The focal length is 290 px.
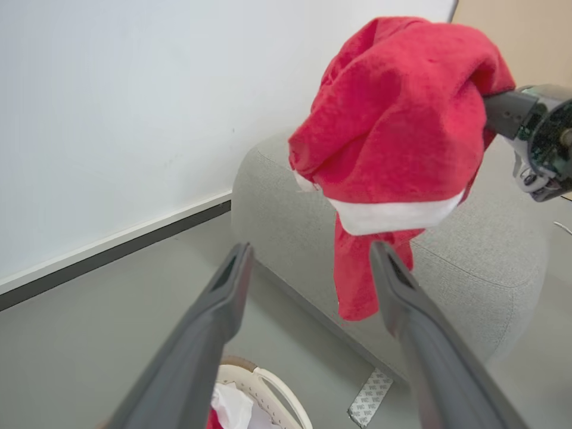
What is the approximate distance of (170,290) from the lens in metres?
0.68

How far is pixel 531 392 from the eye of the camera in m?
0.54

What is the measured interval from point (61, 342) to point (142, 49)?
574 millimetres

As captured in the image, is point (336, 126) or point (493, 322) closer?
point (336, 126)

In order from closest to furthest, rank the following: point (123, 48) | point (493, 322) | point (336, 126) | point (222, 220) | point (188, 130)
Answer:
point (336, 126)
point (493, 322)
point (123, 48)
point (188, 130)
point (222, 220)

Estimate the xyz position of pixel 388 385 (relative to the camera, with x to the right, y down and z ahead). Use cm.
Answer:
(20.0, 33.4, 53.5)

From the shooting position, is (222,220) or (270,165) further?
(222,220)

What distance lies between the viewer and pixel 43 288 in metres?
0.63

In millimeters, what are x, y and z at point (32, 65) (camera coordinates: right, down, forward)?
(-393, -232, 465)

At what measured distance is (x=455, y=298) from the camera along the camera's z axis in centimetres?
36.2

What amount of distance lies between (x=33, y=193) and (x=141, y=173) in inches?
7.78

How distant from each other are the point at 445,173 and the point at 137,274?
0.73 metres

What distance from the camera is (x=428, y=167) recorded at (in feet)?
0.43

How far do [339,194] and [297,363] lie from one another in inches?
19.95

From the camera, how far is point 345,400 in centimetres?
51.2

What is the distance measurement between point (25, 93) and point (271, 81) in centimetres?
53.6

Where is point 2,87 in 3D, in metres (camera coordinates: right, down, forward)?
(-0.430, -0.192, 0.452)

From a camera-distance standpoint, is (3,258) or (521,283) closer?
(521,283)

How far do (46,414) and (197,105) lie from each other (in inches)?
25.55

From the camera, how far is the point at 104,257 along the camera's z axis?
27.77 inches

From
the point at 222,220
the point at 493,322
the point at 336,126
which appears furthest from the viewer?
the point at 222,220

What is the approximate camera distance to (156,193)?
0.73m

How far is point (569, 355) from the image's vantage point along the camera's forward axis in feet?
2.00
